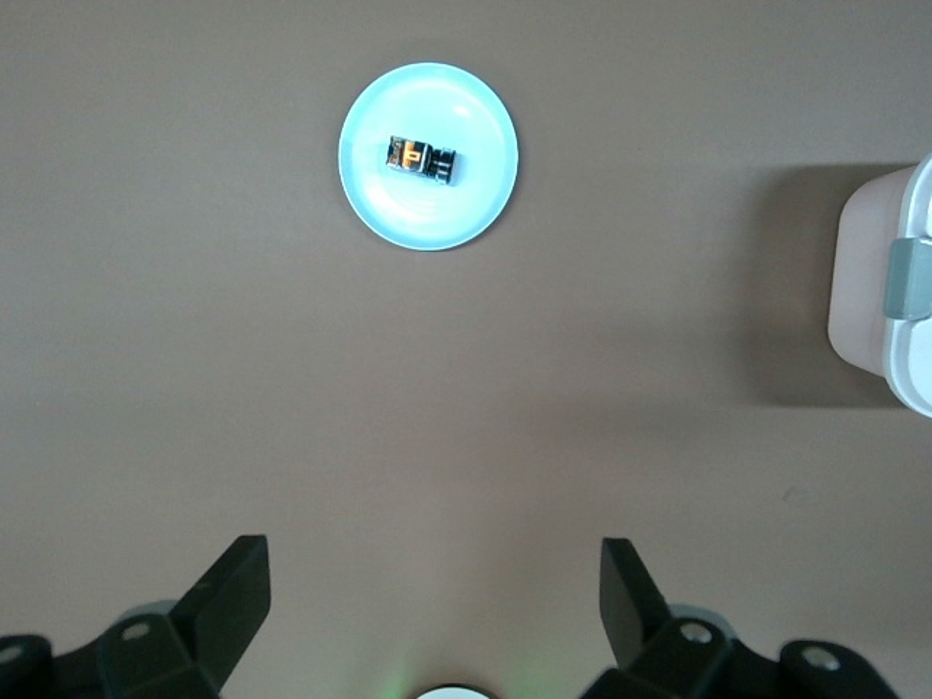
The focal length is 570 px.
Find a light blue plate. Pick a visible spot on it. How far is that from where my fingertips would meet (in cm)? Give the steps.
Where the fingertips would meet: at (435, 569), depth ≈ 16.4 cm
Light blue plate: at (439, 105), depth ≈ 57.7 cm
Ahead = object depth - fingertip depth = 57.7 - 16.4 = 41.3 cm
Right of the fingertips ≈ -2.2 cm
Down from the fingertips ≈ -31.9 cm
Distance = √(ahead² + right² + down²) = √(41.3² + (-2.2)² + (-31.9)²) = 52.2 cm
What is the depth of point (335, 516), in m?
0.669
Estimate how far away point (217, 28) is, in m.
0.581
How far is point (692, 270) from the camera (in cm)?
60.4
